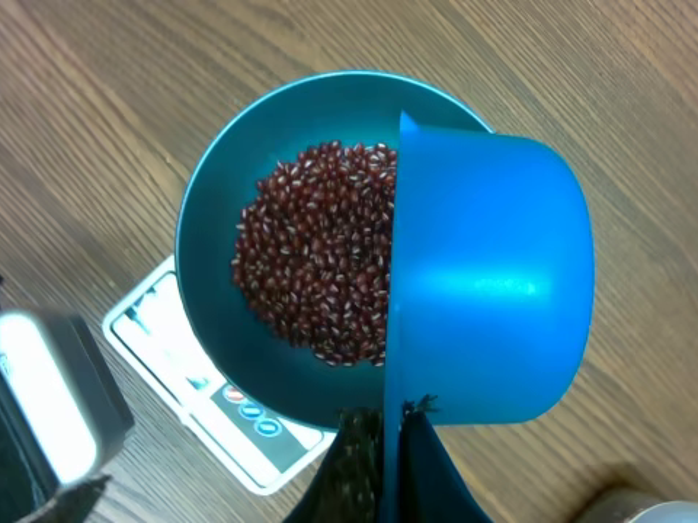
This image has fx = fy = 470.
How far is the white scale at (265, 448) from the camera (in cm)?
29.4
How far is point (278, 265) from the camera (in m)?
0.258
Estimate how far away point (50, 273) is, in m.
0.299
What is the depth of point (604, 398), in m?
0.335
